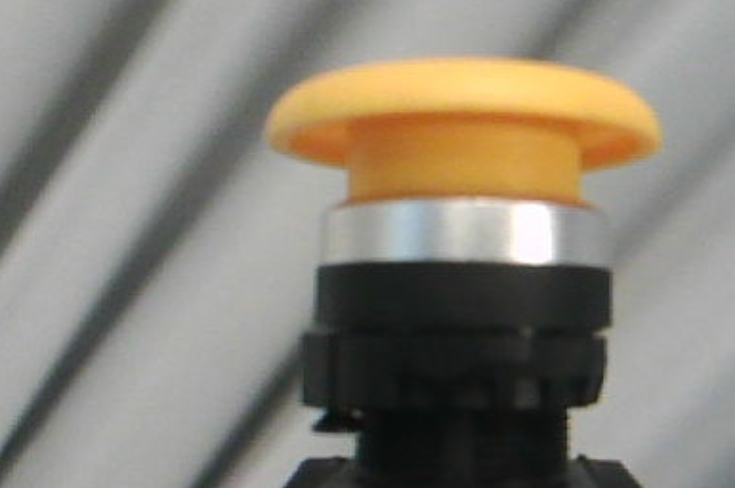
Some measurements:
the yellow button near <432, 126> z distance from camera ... 3.5 inches
